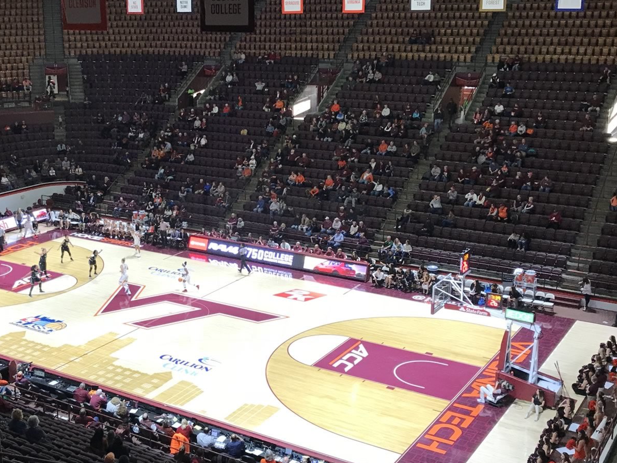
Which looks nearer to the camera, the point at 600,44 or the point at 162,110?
the point at 600,44

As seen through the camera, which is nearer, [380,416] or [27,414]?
[27,414]

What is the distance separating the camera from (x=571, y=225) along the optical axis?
2936cm

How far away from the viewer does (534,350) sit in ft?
66.9

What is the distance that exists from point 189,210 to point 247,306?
9.58m

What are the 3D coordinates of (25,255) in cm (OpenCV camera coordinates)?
(-1192, 101, 3224)

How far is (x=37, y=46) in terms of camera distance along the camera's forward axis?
4445cm

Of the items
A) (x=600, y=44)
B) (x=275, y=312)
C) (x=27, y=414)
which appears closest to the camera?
(x=27, y=414)

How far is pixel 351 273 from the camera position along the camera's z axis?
29.9m

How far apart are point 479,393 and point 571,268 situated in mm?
9381

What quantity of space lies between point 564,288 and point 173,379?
14.3 metres

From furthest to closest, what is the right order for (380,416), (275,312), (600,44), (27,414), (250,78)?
(250,78), (600,44), (275,312), (380,416), (27,414)

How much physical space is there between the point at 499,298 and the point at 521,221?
13.8ft

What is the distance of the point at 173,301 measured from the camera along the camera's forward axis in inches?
1070

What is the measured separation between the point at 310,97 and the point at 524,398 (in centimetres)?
2170

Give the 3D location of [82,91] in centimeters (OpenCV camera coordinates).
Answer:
(-1273, -791, 4363)

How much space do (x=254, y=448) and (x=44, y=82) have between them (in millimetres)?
32960

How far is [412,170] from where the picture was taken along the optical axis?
33.4 meters

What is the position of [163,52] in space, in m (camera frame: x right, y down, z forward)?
(-8.17, -10.10, 44.18)

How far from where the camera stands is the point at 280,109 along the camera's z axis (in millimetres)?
37841

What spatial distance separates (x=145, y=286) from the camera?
2863 cm

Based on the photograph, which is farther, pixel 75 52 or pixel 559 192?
pixel 75 52

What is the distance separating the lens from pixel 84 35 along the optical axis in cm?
4497
